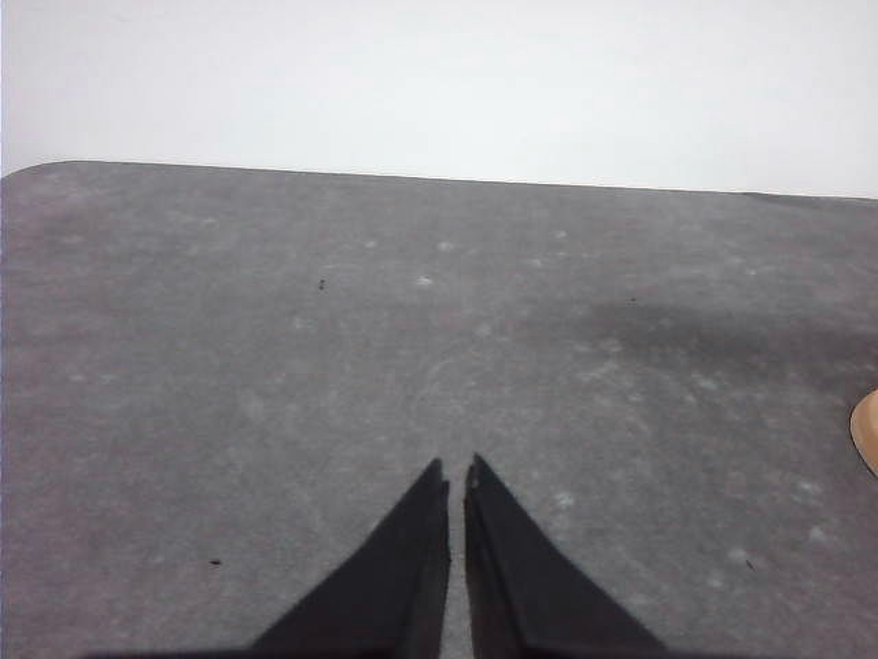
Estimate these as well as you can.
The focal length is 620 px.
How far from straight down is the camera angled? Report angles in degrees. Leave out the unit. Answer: 60
